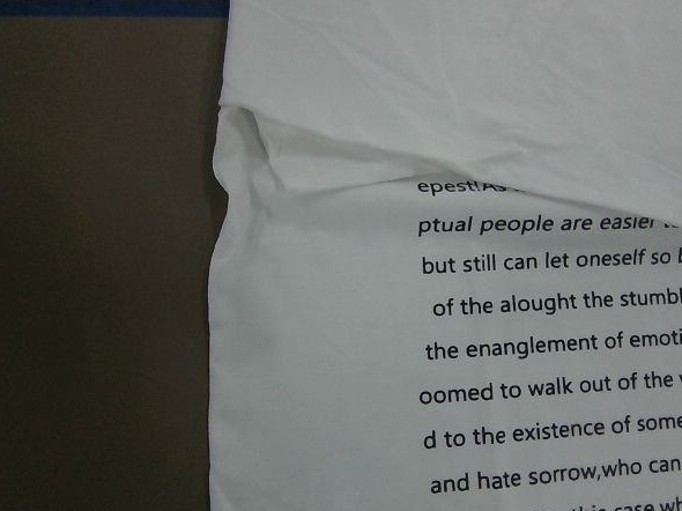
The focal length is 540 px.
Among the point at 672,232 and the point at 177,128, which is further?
the point at 672,232

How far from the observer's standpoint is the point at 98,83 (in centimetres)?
27.4

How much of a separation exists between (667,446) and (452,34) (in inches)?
9.99

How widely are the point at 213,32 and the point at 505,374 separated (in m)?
0.236

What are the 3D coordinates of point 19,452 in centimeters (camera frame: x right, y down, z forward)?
(-15.3, 9.4, 25.6)

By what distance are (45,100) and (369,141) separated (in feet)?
0.542

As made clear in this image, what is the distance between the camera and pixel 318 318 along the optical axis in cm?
27.5

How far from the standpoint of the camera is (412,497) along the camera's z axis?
27.1 centimetres

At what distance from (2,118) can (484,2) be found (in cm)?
26.1

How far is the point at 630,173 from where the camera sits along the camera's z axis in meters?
0.300

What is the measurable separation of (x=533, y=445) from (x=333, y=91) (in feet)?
0.703

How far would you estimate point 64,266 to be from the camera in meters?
0.265

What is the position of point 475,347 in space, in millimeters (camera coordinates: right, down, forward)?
(71, 48, 282)

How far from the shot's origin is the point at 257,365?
27.0 centimetres

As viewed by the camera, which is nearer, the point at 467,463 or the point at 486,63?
the point at 467,463

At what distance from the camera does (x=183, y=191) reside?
0.902 ft

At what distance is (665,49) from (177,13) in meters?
0.276

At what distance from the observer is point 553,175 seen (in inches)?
11.60

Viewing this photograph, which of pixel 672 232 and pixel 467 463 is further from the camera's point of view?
pixel 672 232

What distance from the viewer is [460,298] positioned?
11.21 inches

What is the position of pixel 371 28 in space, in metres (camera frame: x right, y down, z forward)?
(0.017, -0.124, 0.293)
